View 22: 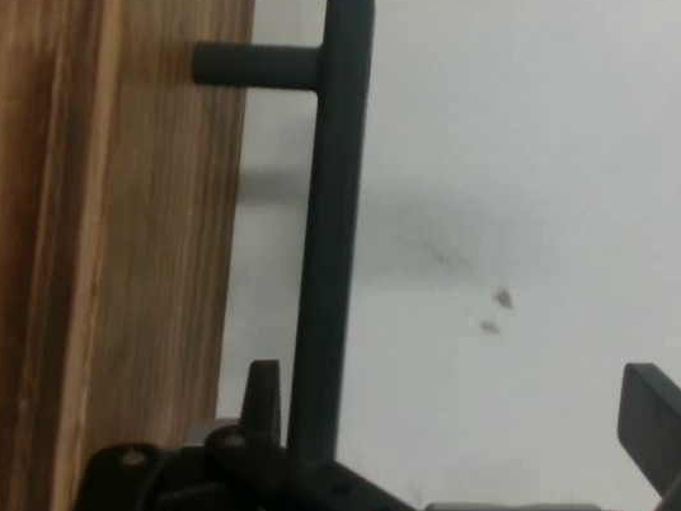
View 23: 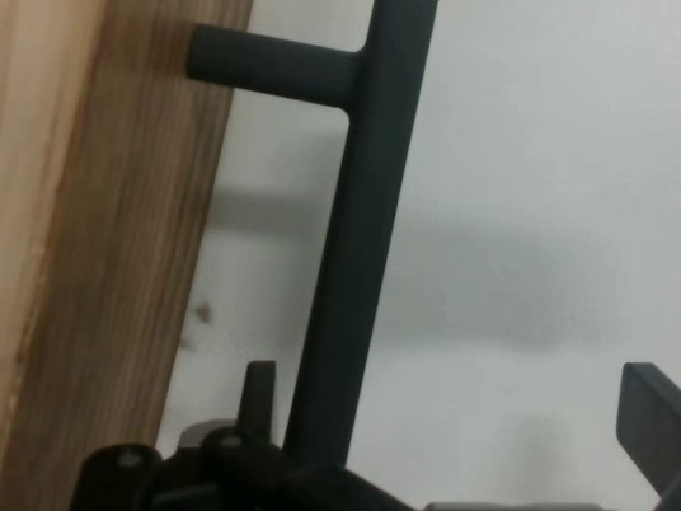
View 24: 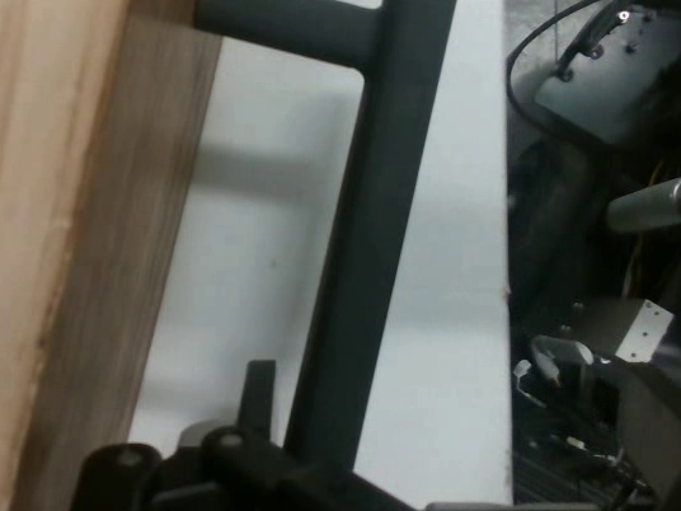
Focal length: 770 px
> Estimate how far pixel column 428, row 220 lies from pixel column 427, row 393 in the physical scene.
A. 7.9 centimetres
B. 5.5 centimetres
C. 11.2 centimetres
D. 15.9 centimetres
B
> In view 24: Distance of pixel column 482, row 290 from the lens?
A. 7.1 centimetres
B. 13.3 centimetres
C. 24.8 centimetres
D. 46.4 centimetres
C
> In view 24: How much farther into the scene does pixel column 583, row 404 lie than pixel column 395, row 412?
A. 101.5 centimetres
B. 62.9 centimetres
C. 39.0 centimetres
C
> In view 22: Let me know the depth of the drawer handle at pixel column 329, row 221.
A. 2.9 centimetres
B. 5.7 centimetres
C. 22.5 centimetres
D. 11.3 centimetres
C
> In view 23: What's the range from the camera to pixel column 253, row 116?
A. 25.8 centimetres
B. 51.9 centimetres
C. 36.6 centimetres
A
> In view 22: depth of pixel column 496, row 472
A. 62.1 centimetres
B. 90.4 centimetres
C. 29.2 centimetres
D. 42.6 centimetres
C
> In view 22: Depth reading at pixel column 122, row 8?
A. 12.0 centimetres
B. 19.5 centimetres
B
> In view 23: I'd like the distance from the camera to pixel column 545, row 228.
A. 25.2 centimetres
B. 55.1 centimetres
A
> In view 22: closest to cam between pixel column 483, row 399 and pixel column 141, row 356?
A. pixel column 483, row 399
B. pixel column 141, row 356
B
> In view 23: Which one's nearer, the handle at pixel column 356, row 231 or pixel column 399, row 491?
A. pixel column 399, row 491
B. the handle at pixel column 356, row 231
B
